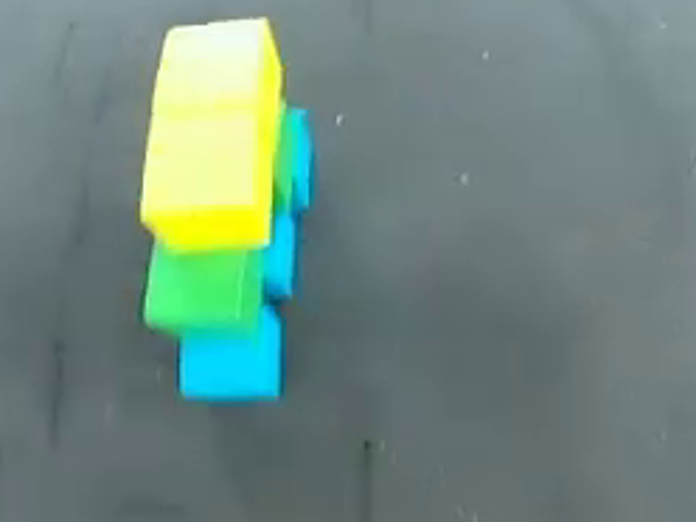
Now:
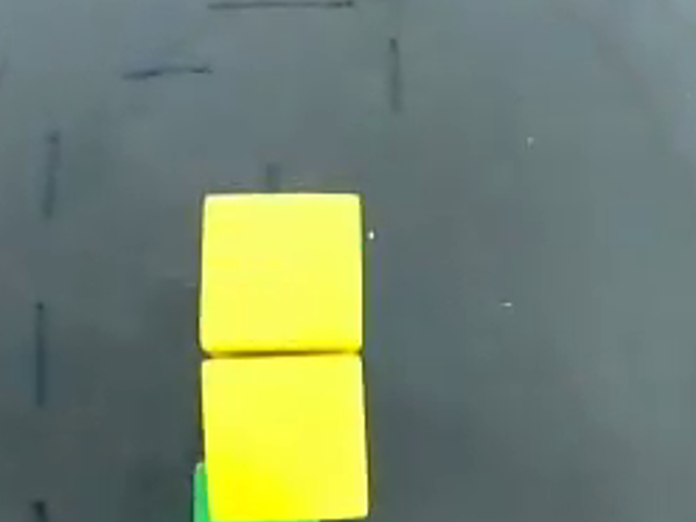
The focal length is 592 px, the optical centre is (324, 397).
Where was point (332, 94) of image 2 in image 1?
[313, 35]
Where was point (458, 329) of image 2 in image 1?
[415, 212]
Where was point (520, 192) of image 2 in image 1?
[477, 103]
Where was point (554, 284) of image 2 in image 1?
[509, 177]
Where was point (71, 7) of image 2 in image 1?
out of view
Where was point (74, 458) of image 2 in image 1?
[77, 322]
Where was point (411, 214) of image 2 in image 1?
[375, 122]
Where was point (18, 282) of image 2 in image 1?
[51, 186]
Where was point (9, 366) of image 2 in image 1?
[36, 250]
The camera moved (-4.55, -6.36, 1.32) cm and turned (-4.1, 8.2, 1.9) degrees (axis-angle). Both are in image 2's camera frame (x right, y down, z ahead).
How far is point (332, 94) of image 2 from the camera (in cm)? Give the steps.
Match in image 1: (313, 35)
Lens distortion: too large to triangulate
Estimated depth ≈ 20.1 cm
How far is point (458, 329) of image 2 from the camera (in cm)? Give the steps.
Match in image 1: (415, 212)
Lens distortion: too large to triangulate
Estimated depth ≈ 20.1 cm
